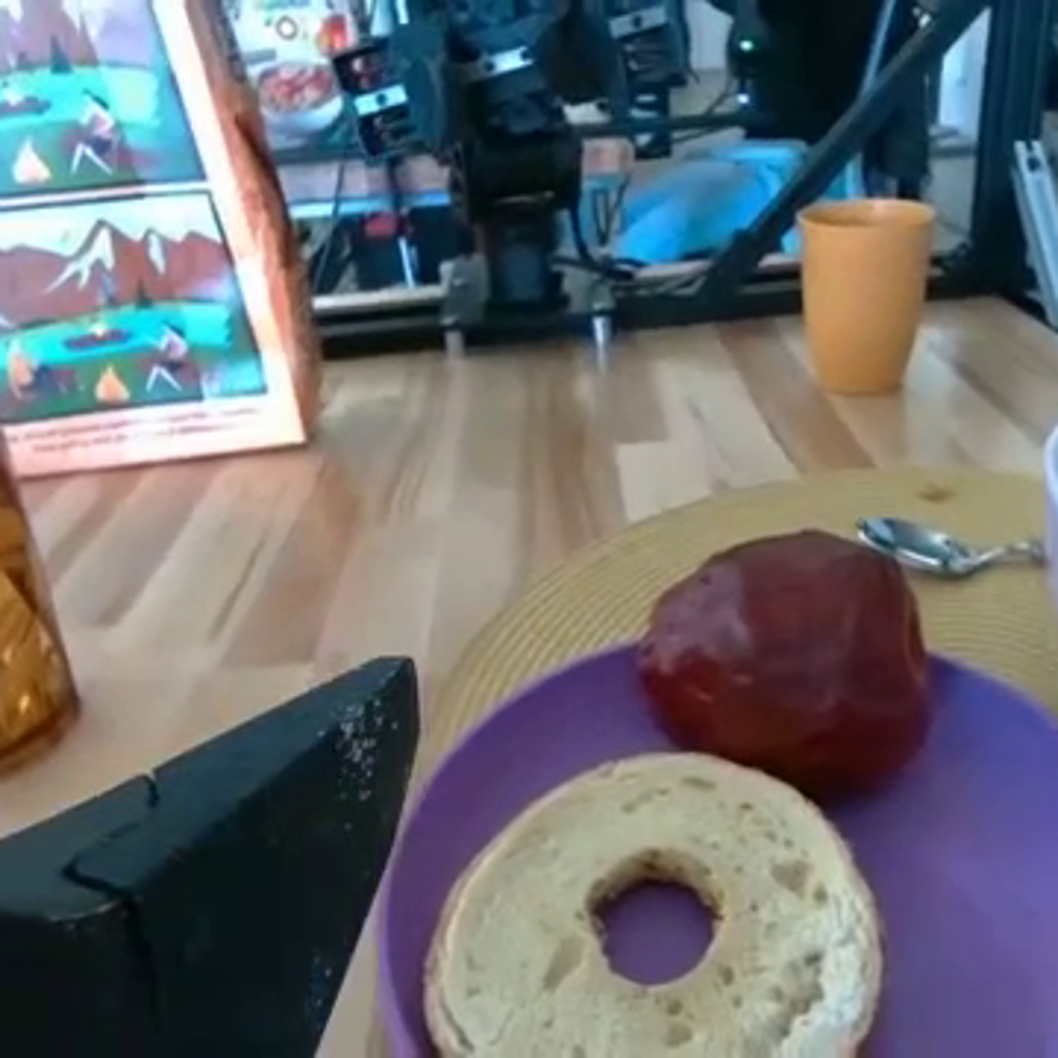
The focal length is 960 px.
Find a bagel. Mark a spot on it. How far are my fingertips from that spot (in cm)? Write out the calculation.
Where the fingertips would meet: pixel (755, 704), depth ≈ 11.0 cm
Bagel: pixel (692, 821), depth ≈ 25.3 cm
Ahead = object depth - fingertip depth = 25.3 - 11.0 = 14.3 cm
Right of the fingertips ≈ -0.4 cm
Down from the fingertips ≈ 5.6 cm
Distance = √(ahead² + right² + down²) = √(14.3² + (-0.4)² + 5.6²) = 15.4 cm
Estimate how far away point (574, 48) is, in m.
0.497
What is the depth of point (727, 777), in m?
0.264
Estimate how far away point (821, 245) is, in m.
0.535
